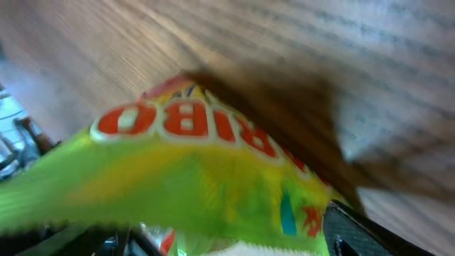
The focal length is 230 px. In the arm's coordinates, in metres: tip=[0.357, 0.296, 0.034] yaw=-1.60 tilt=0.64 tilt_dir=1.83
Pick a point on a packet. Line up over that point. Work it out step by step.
Packet: pixel (173, 166)
Going straight down, the gripper lands at: (268, 159)
Gap right in the image ~ -0.009 m
Gap up in the image ~ 0.033 m (as if seen from straight overhead; perspective puts the point's pixel below the landing spot)
Image right, in the arm's axes = (cos(yaw), sin(yaw)) = (cos(-1.60), sin(-1.60)) = (-0.029, -1.000)
Image up, in the arm's axes = (-sin(yaw), cos(yaw)) = (1.000, -0.029)
Move = gap right * image right + gap up * image up = -0.009 * (-0.029, -1.000) + 0.033 * (1.000, -0.029) = (0.033, 0.008) m
Goal = tip + move = (0.357, 0.296) + (0.033, 0.008) = (0.390, 0.304) m
Distance to move = sqrt(0.033**2 + 0.008**2) = 0.034 m
Lined up to begin with (within 0.02 m)? 0.034 >= 0.02, so no
